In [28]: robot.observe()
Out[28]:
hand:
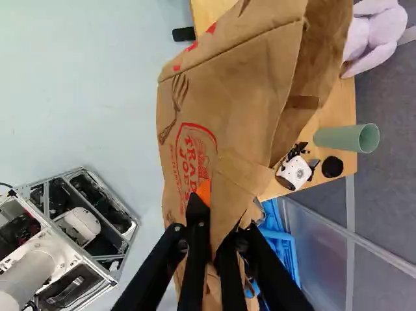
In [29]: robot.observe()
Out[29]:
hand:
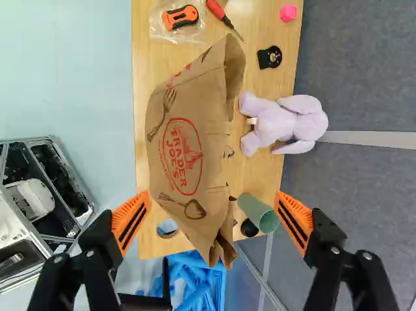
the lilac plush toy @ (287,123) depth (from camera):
525 mm.
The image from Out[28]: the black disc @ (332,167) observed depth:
628 mm.
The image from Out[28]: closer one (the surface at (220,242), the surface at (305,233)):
The surface at (220,242).
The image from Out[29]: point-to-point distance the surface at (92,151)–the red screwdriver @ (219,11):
1075 mm.
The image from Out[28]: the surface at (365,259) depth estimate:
783 mm.
